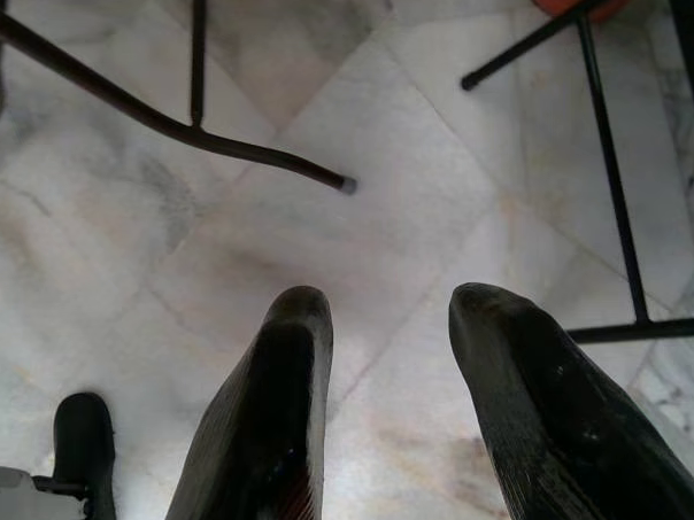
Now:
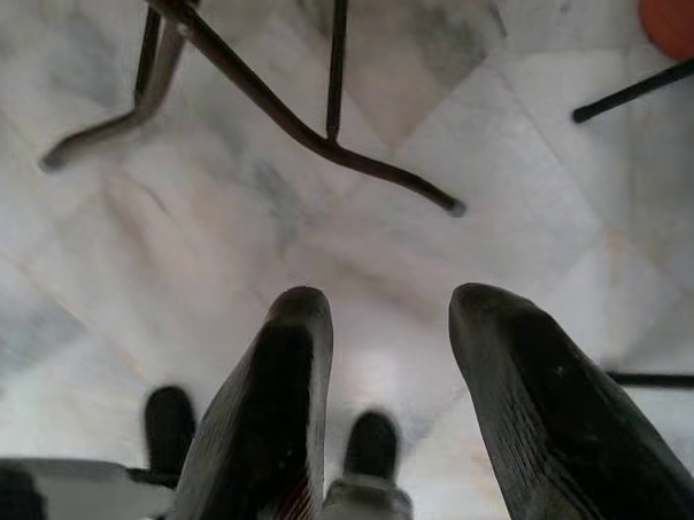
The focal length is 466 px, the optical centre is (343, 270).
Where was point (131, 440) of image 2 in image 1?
[28, 453]
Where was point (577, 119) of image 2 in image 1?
[465, 86]
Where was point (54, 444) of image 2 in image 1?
out of view
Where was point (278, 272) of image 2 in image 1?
[172, 267]
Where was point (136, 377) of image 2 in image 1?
[30, 388]
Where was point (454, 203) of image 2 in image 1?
[344, 182]
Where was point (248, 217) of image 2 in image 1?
[136, 214]
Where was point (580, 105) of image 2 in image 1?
[468, 71]
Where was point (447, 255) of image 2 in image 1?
[343, 234]
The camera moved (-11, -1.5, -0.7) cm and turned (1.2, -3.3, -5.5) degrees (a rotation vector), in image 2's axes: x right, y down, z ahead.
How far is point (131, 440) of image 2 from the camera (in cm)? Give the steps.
Same point in image 1: (28, 453)
Lens distortion: small
Corrected for the turn = (28, 453) rotated by (-1.2, 3.3, 5.5) degrees = (48, 428)
Shift in x = 48 - 131 = -83 px
Pixels from centre = 48 - 343 = -295 px
Depth = (focal length × move right - pixels from centre × move ahead) / shift = (466 × (-11) - (-295) × (-0.7)) / (-83) = (-5126 - 206.5) / (-83) = -5332.5 / (-83) = 64.2 cm
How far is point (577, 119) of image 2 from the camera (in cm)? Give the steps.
Same point in image 1: (465, 86)
Lens distortion: small
Corrected for the turn = (465, 86) rotated by (-1.2, 3.3, 5.5) degrees = (510, 108)
Shift in x = 510 - 577 = -67 px
Pixels from centre = 510 - 343 = 167 px
Depth = (focal length × move right - pixels from centre × move ahead) / shift = (466 × (-11) - 167 × (-0.7)) / (-67) = (-5126 - (-116.9)) / (-67) = -5009.1 / (-67) = 74.8 cm
